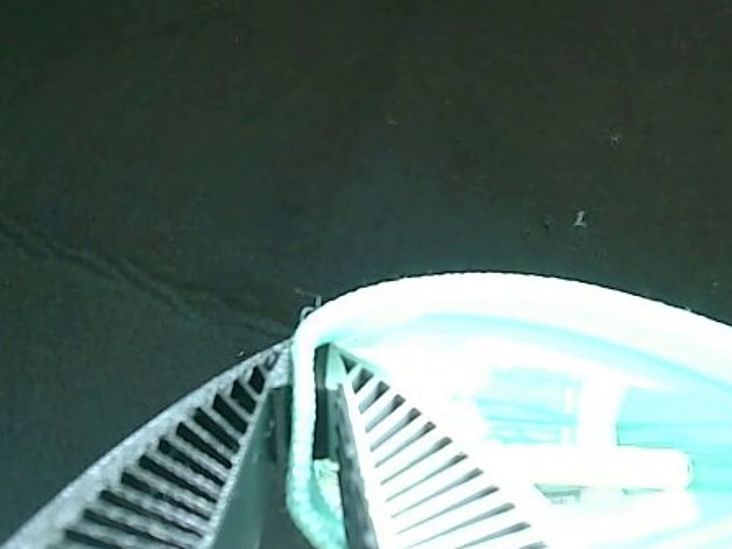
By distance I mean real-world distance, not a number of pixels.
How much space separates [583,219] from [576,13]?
0.339 ft

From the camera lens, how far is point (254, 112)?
1.099 feet

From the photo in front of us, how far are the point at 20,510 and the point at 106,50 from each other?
0.203m

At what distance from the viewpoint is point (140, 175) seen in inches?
12.86

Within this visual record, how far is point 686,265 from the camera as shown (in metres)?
0.307

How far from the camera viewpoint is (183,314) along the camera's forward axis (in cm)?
30.7

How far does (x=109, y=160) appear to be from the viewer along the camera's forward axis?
1.080ft

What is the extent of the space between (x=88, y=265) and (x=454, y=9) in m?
0.203

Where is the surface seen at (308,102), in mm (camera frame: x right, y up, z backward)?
(-26, 78, -336)

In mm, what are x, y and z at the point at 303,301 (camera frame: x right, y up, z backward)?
(-26, -11, -309)

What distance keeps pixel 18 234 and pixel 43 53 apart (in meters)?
0.090

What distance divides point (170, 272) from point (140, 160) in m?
0.055

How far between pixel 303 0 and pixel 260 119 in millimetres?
65

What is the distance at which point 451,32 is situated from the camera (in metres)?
0.345

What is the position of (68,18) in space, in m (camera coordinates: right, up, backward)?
(-0.140, 0.121, -0.351)

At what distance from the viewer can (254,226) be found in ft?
1.044

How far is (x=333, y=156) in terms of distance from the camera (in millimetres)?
328

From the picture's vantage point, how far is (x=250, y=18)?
35.0cm
